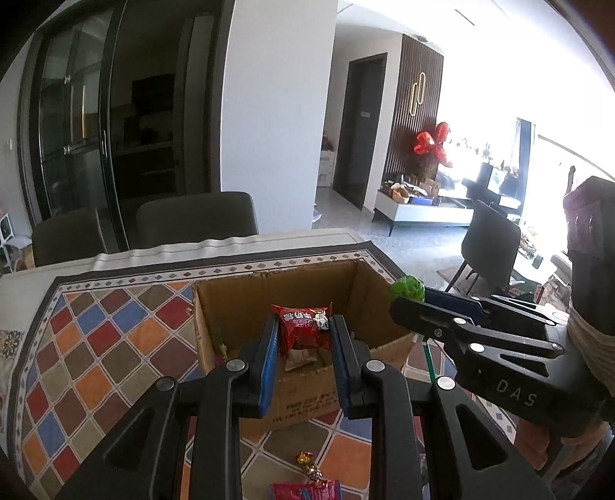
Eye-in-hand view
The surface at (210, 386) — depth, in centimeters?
7
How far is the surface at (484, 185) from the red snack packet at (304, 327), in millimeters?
3882
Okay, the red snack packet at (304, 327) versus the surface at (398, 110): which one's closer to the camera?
red snack packet at (304, 327)
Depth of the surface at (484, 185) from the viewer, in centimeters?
266
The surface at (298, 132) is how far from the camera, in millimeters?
1217
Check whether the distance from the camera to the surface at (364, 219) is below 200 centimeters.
No
